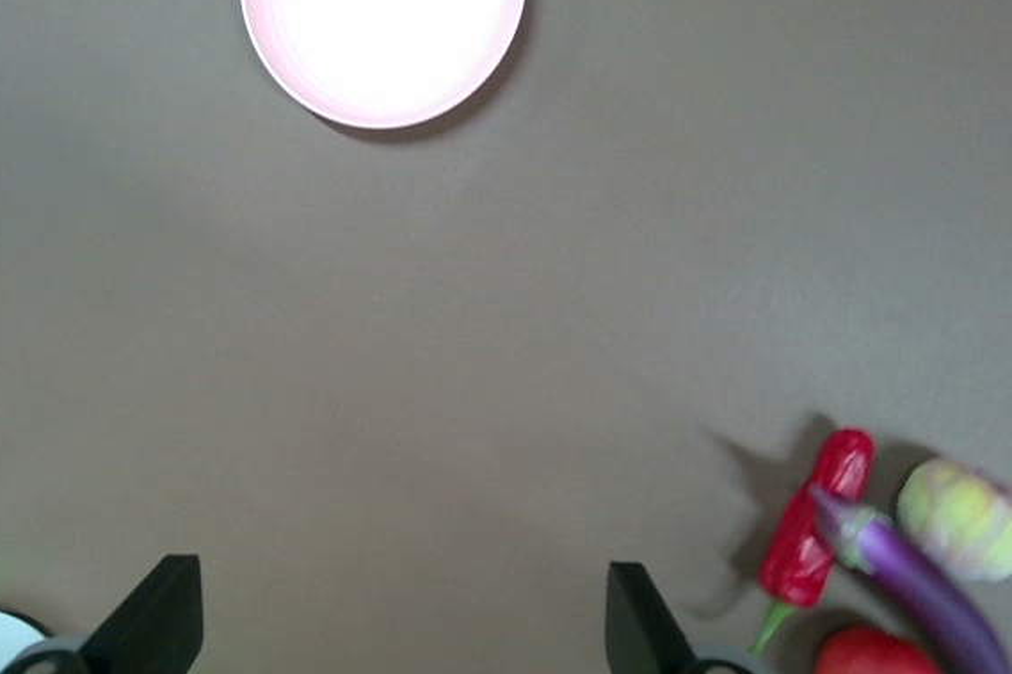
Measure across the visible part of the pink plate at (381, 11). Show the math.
Physical span ~ 19.1 cm
Opposite edges: (244, 16), (520, 16)
Span in pixels = 520 - 244 = 276 px
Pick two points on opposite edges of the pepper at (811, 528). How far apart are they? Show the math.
Physical span ~ 17.1 cm
Opposite edges: (764, 644), (853, 429)
Span in pixels = sqrt((853 - 764)**2 + (644 - 429)**2) = 233 px
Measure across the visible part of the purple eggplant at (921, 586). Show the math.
Physical span ~ 3.5 cm
Opposite edges: (901, 606), (940, 569)
Span in pixels = sqrt((940 - 901)**2 + (606 - 569)**2) = 54 px
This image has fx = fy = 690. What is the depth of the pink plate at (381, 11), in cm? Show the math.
Distance from the camera = focal length * physical span / span in pixels = 690 * 19.1 / 276 = 47.8 cm
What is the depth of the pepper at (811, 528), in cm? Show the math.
Distance from the camera = focal length * physical span / span in pixels = 690 * 17.1 / 233 = 50.6 cm
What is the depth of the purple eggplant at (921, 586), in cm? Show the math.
Distance from the camera = focal length * physical span / span in pixels = 690 * 3.5 / 54 = 44.7 cm
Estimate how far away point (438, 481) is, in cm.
53.4
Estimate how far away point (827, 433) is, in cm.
50.0
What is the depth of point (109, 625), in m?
0.119
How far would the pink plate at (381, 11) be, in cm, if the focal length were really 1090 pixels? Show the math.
Distance from the camera = focal length * physical span / span in pixels = 1090 * 19.1 / 276 = 75.4 cm
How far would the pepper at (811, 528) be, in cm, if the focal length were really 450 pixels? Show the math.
Distance from the camera = focal length * physical span / span in pixels = 450 * 17.1 / 233 = 33.0 cm
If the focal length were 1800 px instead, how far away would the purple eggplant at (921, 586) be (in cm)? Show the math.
Distance from the camera = focal length * physical span / span in pixels = 1800 * 3.5 / 54 = 116.7 cm
